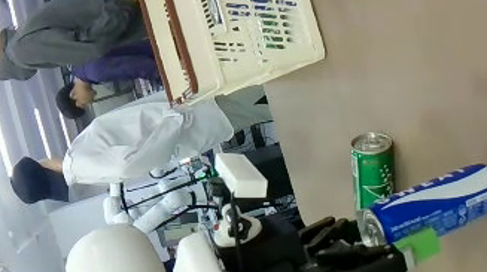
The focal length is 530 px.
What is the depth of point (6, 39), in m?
1.749
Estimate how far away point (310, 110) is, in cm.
91.4
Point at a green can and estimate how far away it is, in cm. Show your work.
Pixel: (371, 149)
Endpoints: (352, 171), (393, 171)
Apparent size = 393 - 352 = 41 px
Physical size ≈ 5.3 cm
Distance from the camera = focal length × physical size / apparent size = 530 × 5.3 / 41 = 68.5 cm
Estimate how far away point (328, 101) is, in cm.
82.3
